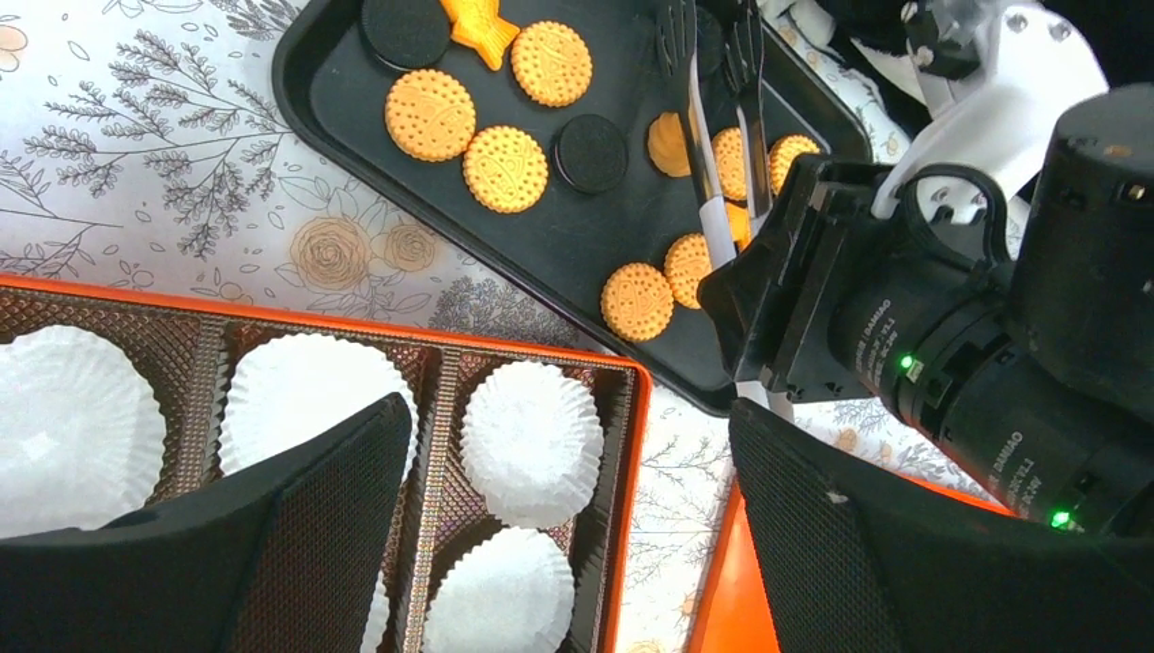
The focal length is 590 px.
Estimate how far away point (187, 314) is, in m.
0.266
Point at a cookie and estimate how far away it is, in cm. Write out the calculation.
Position in the image: (506, 168)
Edges: (505, 125), (505, 212)
Apparent span = 212 - 125 = 87 px
Actual span ≈ 4.9 cm
Distance from the camera = focal length × actual span / apparent span = 590 × 4.9 / 87 = 33.2 cm
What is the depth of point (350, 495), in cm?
11.0
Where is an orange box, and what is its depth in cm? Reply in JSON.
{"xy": [633, 449], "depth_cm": 32.1}
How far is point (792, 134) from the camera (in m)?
0.418
